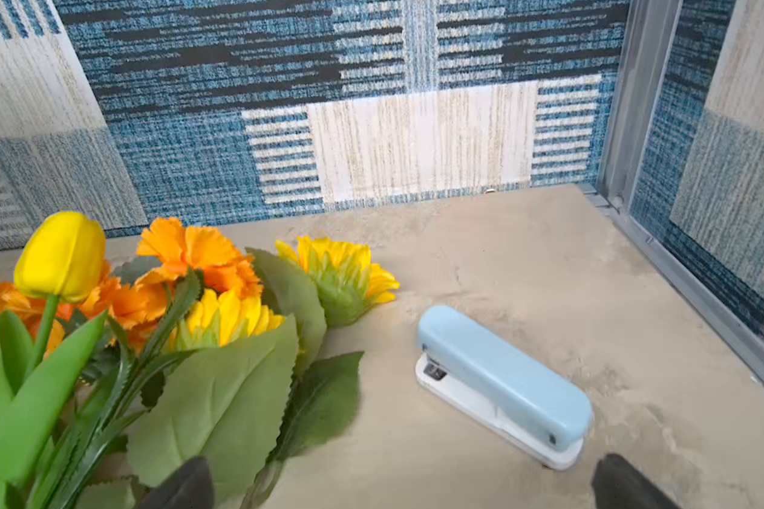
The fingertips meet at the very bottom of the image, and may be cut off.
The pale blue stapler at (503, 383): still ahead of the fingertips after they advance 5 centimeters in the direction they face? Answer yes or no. Yes
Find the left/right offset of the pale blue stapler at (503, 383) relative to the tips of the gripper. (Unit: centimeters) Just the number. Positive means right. +5.3
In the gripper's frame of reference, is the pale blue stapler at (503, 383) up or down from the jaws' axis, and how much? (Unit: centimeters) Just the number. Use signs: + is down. +7.2
